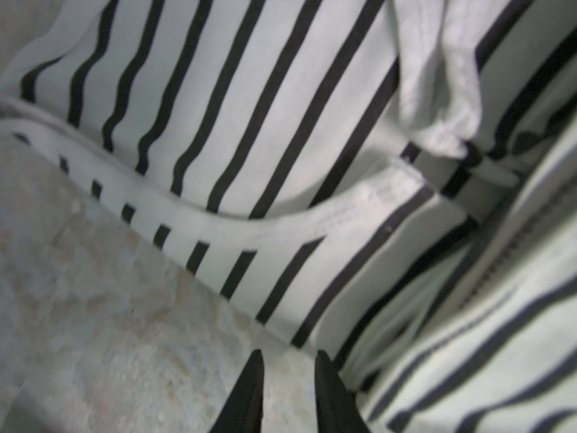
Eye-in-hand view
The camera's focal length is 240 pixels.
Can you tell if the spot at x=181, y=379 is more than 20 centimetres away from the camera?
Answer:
No.
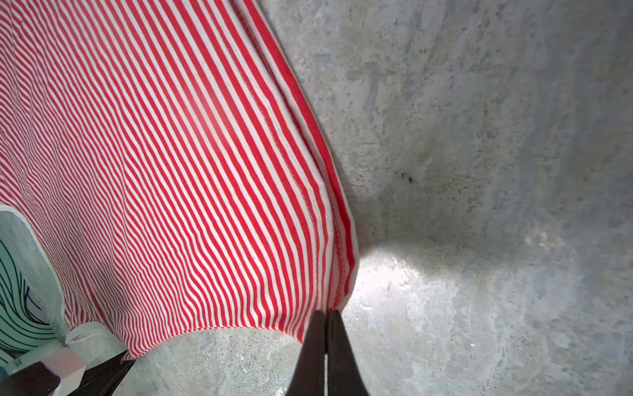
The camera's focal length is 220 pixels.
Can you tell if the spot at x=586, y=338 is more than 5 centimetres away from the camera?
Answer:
Yes.
